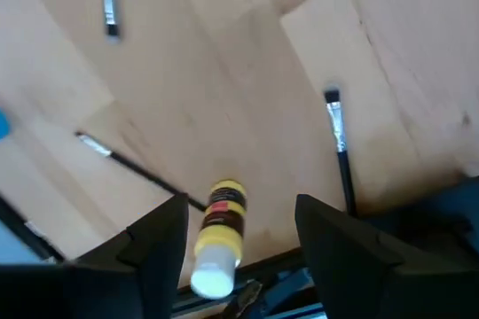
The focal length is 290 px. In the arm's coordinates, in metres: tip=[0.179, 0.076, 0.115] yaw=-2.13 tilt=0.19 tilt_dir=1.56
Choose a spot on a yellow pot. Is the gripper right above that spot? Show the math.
Yellow pot: at (221, 235)
Spot straight below the gripper: (258, 108)
Error right in the picture ≈ -0.018 m
Error up in the picture ≈ -0.071 m
Picture right, in the arm's axes = (cos(yaw), sin(yaw)) = (cos(-2.13), sin(-2.13)) = (-0.531, -0.848)
Picture up, in the arm's axes = (-sin(yaw), cos(yaw)) = (0.848, -0.531)
Move = error right × picture right + error up × picture up = -0.018 × (-0.531, -0.848) + (-0.071) × (0.848, -0.531) = (-0.051, 0.053) m
Target = tip + move = (0.179, 0.076) + (-0.051, 0.053) = (0.128, 0.129) m
Distance to move = √((-0.051)² + 0.053²) = 0.074 m
Lined up (within 0.02 m)? 0.074 ≥ 0.02, so no
